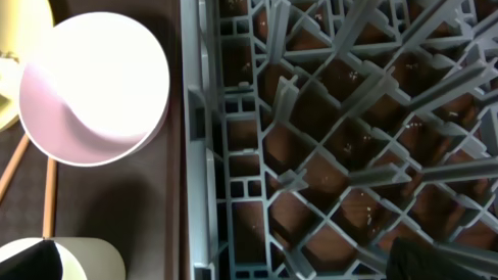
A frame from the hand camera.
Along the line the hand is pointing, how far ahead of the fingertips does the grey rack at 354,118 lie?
approximately 6.6 inches
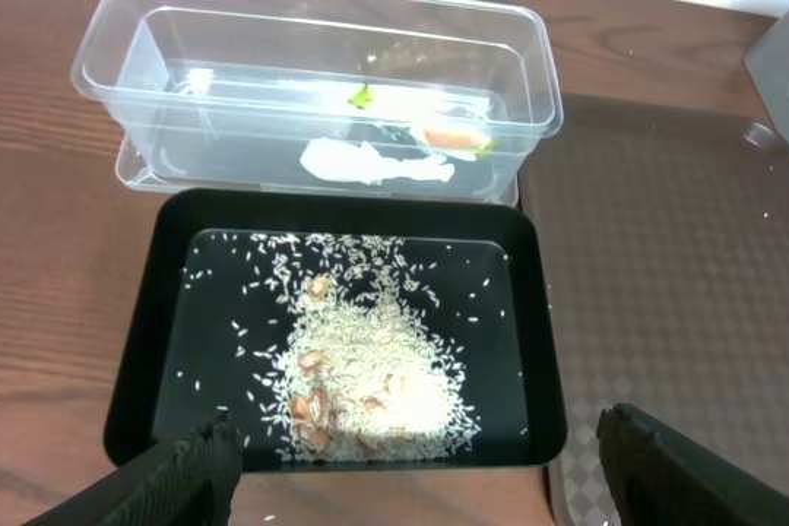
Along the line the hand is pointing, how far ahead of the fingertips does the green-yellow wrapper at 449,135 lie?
approximately 10.2 inches
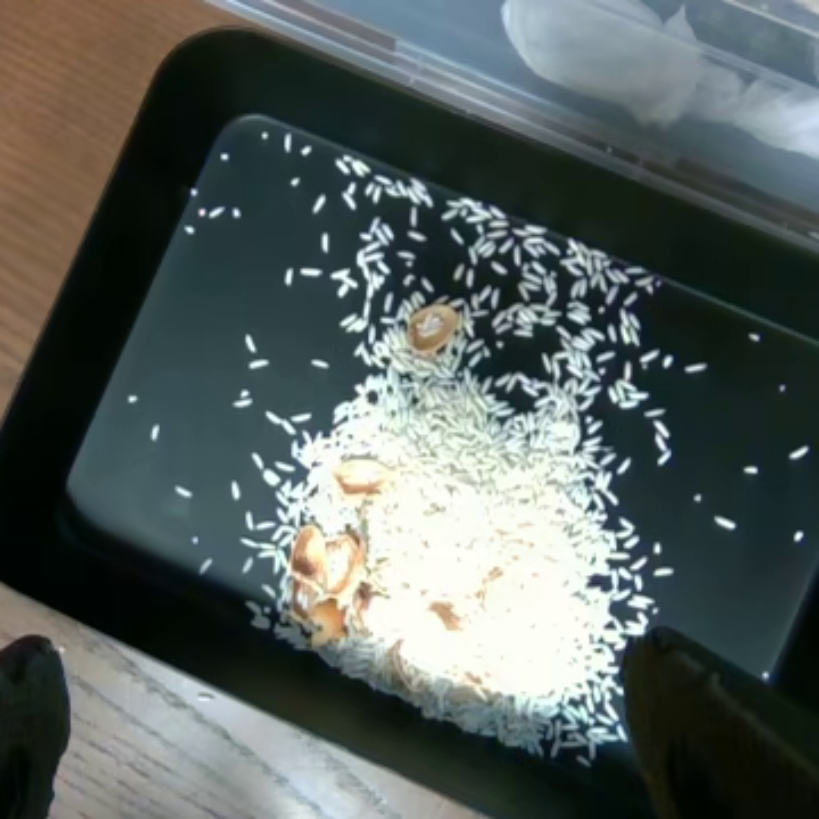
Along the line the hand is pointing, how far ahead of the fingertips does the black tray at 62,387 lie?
approximately 5.9 inches
